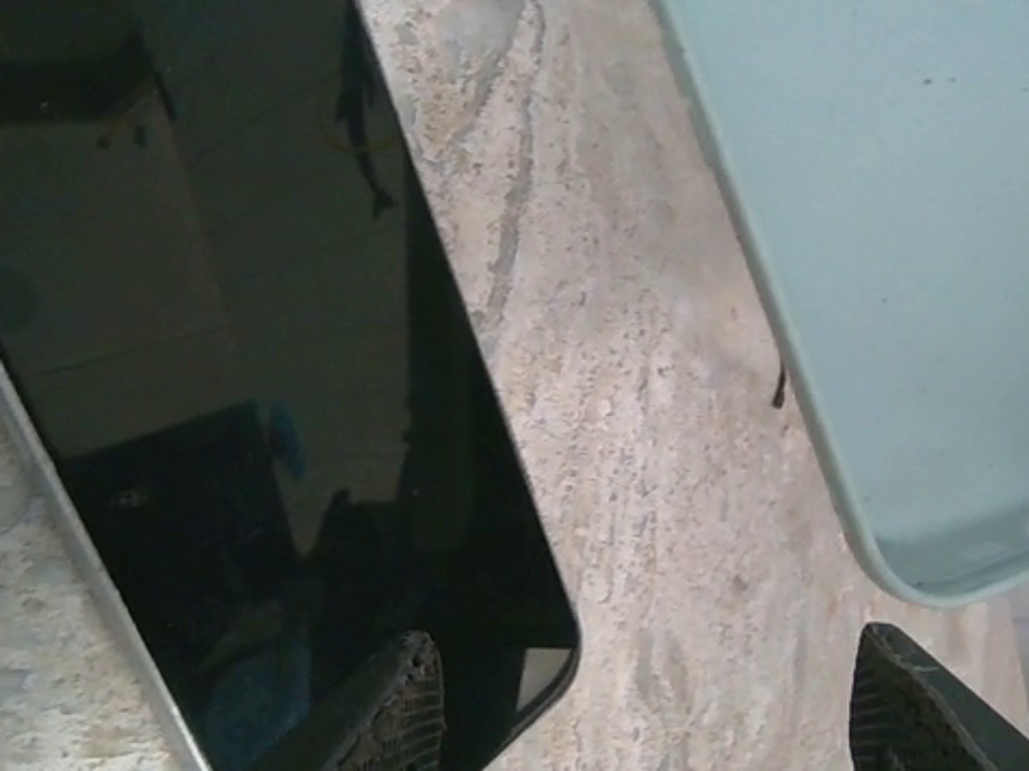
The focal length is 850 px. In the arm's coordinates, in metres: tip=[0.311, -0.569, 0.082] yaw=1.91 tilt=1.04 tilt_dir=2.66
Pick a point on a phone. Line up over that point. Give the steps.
Phone: at (209, 310)
Spot straight below the gripper: (346, 629)
Error right in the image ~ -0.025 m
Error up in the image ~ 0.047 m
Image right, in the arm's axes = (cos(yaw), sin(yaw)) = (cos(1.91), sin(1.91)) = (-0.333, 0.943)
Image up, in the arm's axes = (-sin(yaw), cos(yaw)) = (-0.943, -0.333)
Move = error right * image right + error up * image up = -0.025 * (-0.333, 0.943) + 0.047 * (-0.943, -0.333) = (-0.036, -0.039) m
Target = tip + move = (0.311, -0.569) + (-0.036, -0.039) = (0.275, -0.608) m
Distance to move = sqrt((-0.036)**2 + (-0.039)**2) = 0.053 m
Lined up before moving (within 0.02 m)? 0.053 >= 0.02, so no
